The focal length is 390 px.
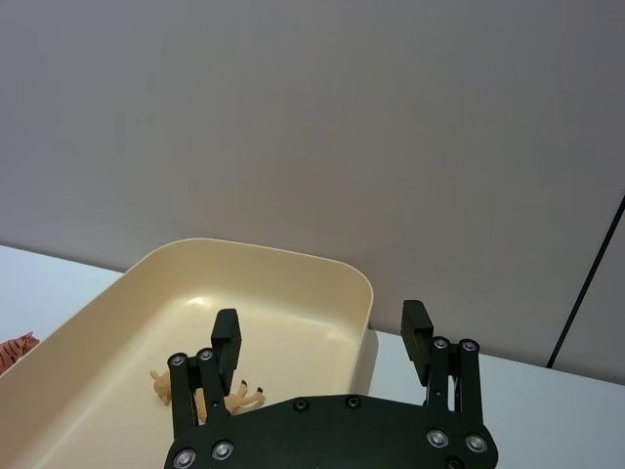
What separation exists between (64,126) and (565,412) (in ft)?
1.908

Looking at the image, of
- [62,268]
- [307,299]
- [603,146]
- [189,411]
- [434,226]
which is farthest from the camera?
[62,268]

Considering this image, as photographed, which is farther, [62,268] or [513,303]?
[62,268]

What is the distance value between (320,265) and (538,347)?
0.774 feet

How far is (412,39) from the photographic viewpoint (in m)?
0.281

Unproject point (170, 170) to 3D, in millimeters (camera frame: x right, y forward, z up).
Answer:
(-154, 410, 68)

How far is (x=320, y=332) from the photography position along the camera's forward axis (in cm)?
42.1

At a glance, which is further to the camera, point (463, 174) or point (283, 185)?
point (283, 185)

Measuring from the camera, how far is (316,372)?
380mm

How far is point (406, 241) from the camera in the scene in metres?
0.370

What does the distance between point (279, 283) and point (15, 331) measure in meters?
0.314

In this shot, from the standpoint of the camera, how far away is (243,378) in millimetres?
376

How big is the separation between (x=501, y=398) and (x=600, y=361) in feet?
0.364

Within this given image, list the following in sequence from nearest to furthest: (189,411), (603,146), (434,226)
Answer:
(189,411)
(603,146)
(434,226)

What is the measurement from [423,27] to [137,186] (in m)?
0.337

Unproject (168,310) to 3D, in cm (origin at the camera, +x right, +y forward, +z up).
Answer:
(-16.9, 44.3, -8.8)

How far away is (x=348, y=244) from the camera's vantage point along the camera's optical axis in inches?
15.44

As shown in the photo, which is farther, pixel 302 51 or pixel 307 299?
pixel 307 299

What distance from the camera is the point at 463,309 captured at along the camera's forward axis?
390 mm

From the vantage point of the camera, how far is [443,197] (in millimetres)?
337

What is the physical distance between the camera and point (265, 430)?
0.107 m

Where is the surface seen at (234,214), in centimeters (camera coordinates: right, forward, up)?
(-8.6, 41.6, 2.2)

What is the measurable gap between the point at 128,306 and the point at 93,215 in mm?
159
